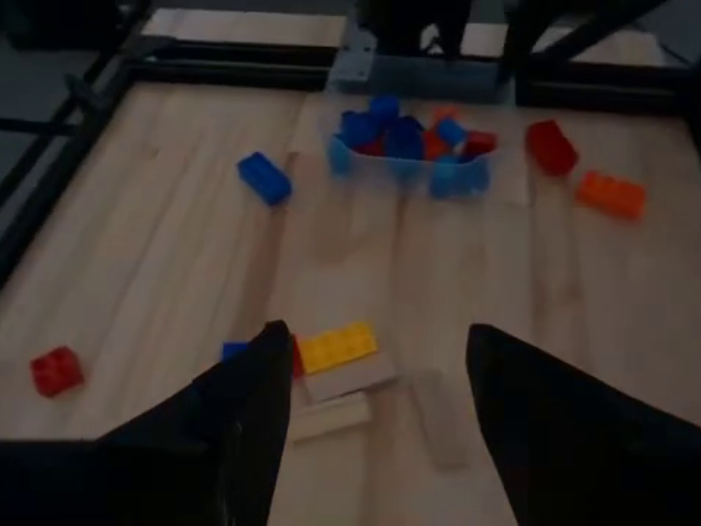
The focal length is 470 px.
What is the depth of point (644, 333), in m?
0.423
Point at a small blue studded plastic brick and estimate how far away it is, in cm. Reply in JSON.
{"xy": [267, 180], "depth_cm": 51.9}
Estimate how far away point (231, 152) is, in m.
0.573
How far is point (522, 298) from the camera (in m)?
0.448
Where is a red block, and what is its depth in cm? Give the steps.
Position in the image: (56, 366)
Edges: (47, 353), (64, 389)
Size in the image = √((64 - 47)² + (389 - 353)²) = 40 px
Actual size ≈ 3.4 cm
Depth = focal length · actual size / size in the image = 470 · 3.4 / 40 = 40.0 cm
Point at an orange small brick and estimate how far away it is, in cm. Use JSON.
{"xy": [611, 195], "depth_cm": 49.1}
